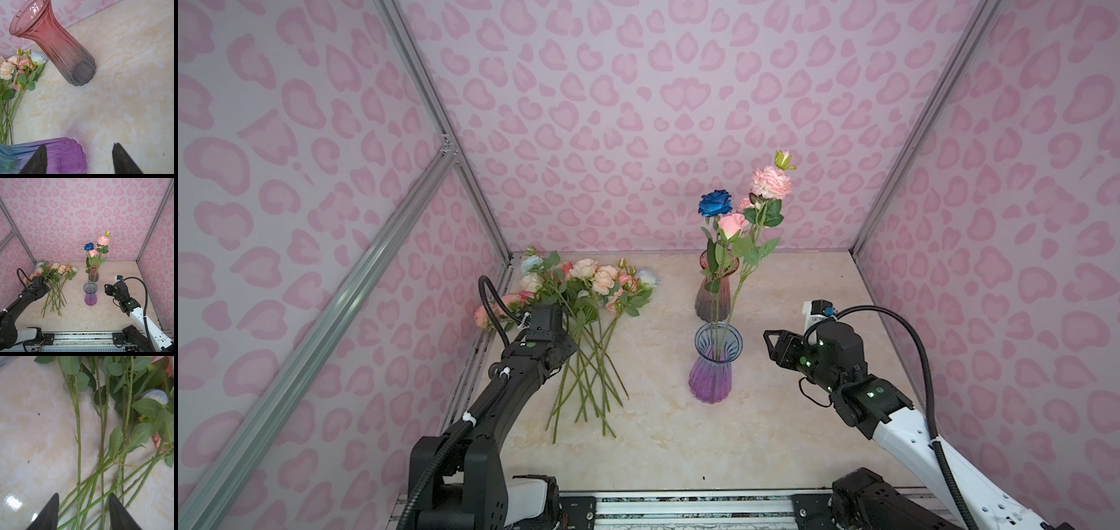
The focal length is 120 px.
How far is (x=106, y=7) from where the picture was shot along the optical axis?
45.2 cm

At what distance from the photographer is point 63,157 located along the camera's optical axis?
0.221 metres

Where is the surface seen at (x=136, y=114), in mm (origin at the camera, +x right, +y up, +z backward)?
(105, -55, -268)

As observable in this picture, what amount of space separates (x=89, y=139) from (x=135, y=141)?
0.337 feet

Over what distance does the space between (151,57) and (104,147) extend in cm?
22.6

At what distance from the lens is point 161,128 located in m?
0.241

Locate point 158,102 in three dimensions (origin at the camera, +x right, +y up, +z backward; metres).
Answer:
(0.146, -0.029, -0.258)

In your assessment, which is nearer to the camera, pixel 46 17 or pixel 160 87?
pixel 46 17

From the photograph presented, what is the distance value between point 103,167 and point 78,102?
0.156m

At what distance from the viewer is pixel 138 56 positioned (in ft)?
1.033

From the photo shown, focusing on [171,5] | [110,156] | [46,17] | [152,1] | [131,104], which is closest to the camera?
[46,17]

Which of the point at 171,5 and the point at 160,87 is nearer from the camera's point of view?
the point at 160,87

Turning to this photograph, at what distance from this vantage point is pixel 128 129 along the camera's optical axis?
26.3 cm

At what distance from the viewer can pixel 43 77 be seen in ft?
1.509

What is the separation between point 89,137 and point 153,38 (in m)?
0.284

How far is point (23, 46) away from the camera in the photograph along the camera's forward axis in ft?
2.144

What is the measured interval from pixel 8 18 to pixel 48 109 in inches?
17.62

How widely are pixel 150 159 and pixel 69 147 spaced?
0.151 meters

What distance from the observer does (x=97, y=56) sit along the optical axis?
1.241ft

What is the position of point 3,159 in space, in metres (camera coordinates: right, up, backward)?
(-0.096, -0.078, -0.133)

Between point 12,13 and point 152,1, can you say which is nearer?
point 152,1

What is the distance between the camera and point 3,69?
448 mm

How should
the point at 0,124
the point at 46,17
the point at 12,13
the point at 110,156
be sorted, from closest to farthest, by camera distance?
1. the point at 46,17
2. the point at 110,156
3. the point at 0,124
4. the point at 12,13
